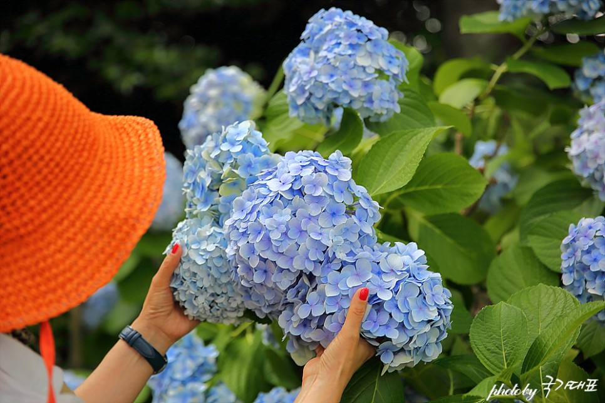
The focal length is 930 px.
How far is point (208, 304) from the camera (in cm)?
102.2
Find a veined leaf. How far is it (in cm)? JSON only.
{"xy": [394, 159], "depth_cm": 102.3}
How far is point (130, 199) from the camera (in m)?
0.90
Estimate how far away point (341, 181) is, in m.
0.93
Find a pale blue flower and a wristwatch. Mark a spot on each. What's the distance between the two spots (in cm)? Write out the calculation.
Pale blue flower: at (344, 69), depth ≈ 106.8 cm
Wristwatch: at (144, 348), depth ≈ 109.8 cm
Offset in the image plane ≈ 40.3 cm
Depth offset = 109.8 - 106.8 = 3.0 cm
Total distance = √(offset in the image plane² + depth offset²) = √(40.3² + 3.0²) = 40.4 cm
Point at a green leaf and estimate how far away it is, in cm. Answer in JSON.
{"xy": [443, 185], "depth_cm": 109.7}
